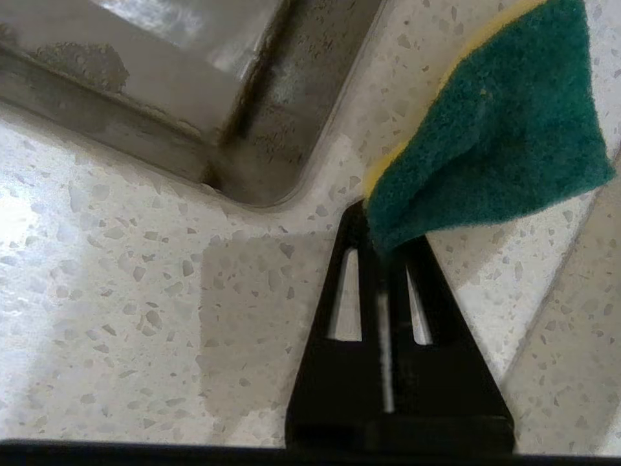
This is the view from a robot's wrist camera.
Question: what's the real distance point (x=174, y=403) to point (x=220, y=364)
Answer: about 0.018 m

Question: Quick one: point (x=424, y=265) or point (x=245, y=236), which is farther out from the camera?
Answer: point (x=245, y=236)

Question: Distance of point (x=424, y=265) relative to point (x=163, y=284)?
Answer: about 0.072 m

